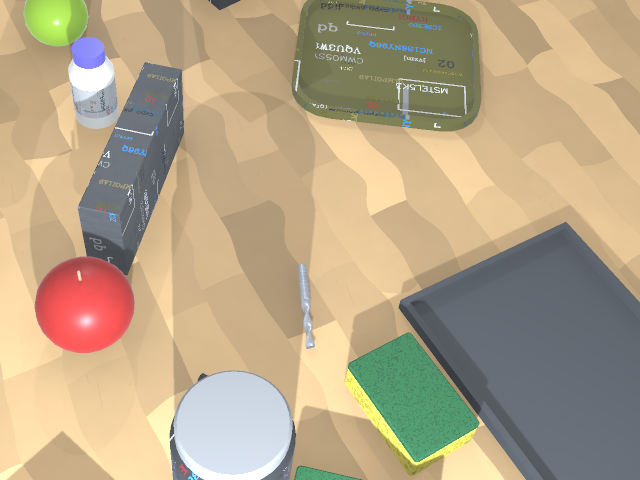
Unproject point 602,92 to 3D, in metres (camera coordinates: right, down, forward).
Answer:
(0.313, -0.163, 1.020)

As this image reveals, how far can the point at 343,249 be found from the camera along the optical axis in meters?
0.856

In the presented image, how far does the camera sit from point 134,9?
103.3 cm

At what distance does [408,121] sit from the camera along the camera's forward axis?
952mm

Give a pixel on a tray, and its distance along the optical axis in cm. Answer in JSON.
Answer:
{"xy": [388, 63], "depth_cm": 101.2}

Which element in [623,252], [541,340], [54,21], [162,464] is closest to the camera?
[162,464]

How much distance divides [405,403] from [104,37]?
536mm

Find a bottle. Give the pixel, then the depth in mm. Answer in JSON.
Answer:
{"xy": [93, 84], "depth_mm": 872}

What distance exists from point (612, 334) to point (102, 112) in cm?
52.5

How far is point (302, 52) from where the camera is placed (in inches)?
39.78

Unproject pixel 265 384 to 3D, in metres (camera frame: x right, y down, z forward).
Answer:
(-0.036, 0.096, 0.609)

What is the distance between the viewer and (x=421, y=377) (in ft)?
2.443

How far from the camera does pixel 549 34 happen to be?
1.072 metres

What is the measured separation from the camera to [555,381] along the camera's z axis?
78.8cm

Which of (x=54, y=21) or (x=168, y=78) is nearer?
(x=168, y=78)

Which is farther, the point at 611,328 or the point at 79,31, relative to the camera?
the point at 79,31

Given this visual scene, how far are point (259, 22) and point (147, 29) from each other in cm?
12.5

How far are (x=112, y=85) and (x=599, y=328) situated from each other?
0.510 metres

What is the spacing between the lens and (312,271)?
0.838m
